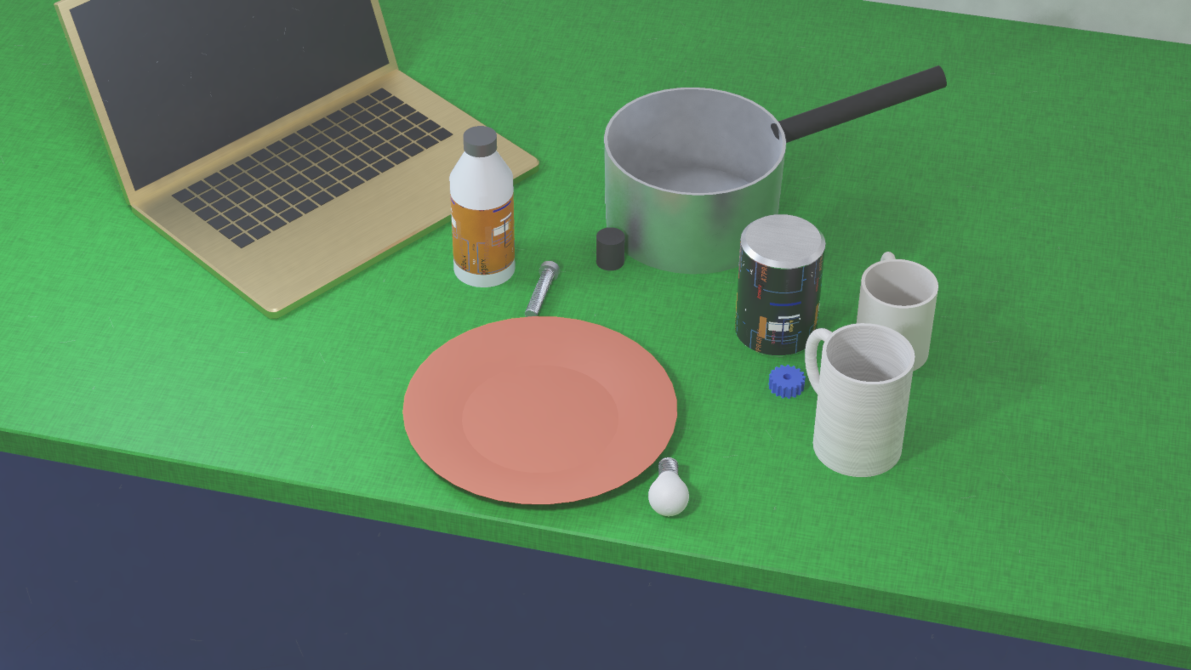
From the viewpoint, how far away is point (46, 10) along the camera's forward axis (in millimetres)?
2346

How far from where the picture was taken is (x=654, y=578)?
2884 millimetres

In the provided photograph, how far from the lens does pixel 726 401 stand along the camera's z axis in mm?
1886

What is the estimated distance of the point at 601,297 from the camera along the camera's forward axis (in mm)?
1991

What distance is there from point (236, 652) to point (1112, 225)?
1.30 meters

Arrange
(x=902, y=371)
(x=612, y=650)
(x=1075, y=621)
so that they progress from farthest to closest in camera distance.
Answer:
(x=612, y=650) > (x=902, y=371) > (x=1075, y=621)

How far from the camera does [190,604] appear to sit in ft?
9.33

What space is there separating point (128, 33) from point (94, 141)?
0.17 meters

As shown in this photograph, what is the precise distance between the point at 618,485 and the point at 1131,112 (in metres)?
0.77

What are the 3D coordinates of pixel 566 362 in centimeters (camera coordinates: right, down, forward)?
(-2.6, 2.5, 191.4)

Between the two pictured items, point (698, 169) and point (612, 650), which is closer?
point (698, 169)

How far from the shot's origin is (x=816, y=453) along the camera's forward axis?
183.6cm

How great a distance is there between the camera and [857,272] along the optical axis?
2020mm

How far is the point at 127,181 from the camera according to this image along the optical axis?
2065mm

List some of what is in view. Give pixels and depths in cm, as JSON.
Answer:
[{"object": "plate", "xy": [539, 410], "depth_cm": 187.0}, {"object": "pot", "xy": [709, 161], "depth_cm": 212.8}]

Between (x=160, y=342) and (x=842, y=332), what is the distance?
0.61m

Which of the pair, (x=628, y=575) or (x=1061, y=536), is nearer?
(x=1061, y=536)

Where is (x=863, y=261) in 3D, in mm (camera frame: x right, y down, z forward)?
(253, -69, 2032)
